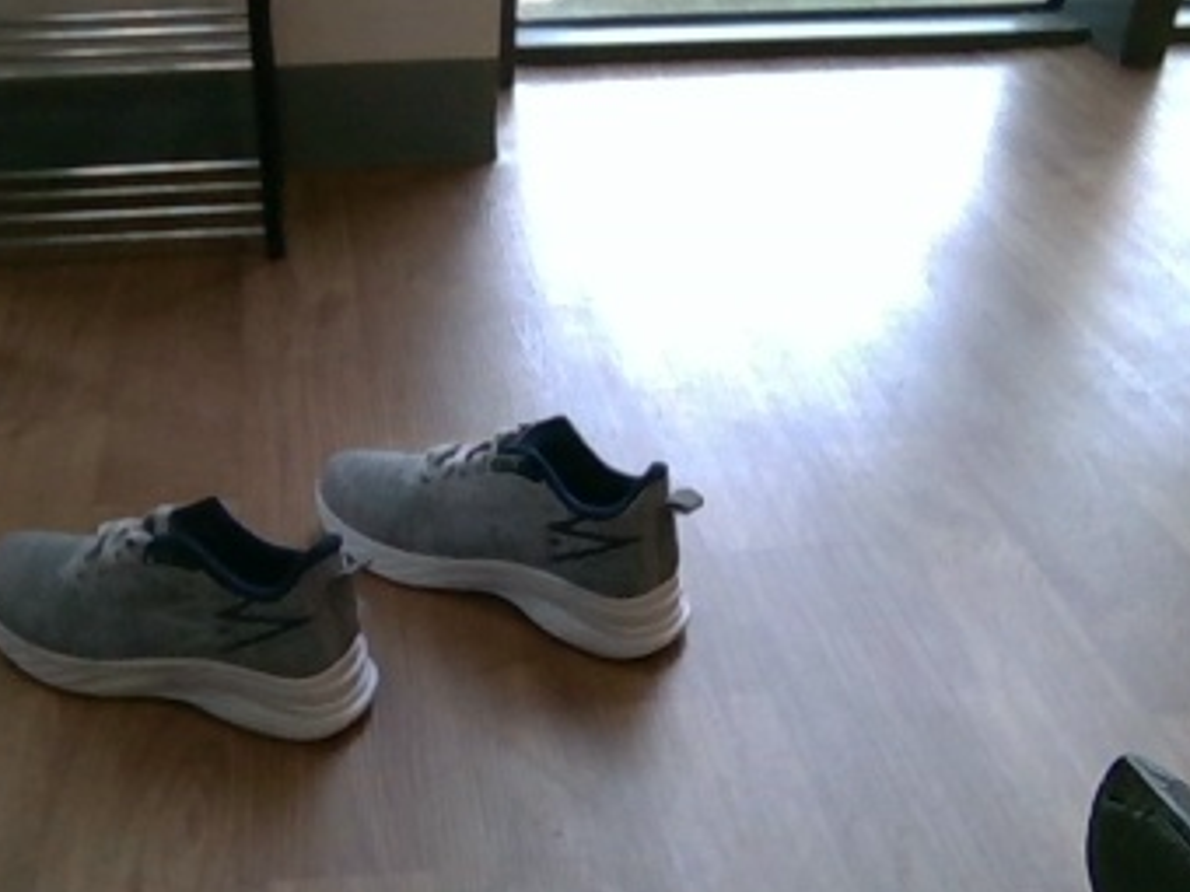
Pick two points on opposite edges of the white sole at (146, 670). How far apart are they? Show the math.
True size ≈ 21.1 cm
Edges: (6, 656), (372, 694)
Apparent size = √((372 − 6)² + (694 − 656)²) = 368 px
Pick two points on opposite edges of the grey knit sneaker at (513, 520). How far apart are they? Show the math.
True size ≈ 11.1 cm
Edges: (489, 589), (551, 418)
Apparent size = √((551 − 489)² + (589 − 418)²) = 182 px
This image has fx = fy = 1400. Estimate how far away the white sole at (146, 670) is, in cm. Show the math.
Distance = focal length × true size / apparent size = 1400 × 21.1 / 368 = 80.3 cm
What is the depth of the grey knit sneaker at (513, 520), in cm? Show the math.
Distance = focal length × true size / apparent size = 1400 × 11.1 / 182 = 85.4 cm
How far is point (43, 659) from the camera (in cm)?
78.9
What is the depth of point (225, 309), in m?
1.250
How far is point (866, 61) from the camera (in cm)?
185.0
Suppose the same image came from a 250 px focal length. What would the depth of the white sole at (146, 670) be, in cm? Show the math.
Distance = focal length × true size / apparent size = 250 × 21.1 / 368 = 14.3 cm
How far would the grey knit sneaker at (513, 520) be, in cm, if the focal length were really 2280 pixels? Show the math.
Distance = focal length × true size / apparent size = 2280 × 11.1 / 182 = 139.1 cm
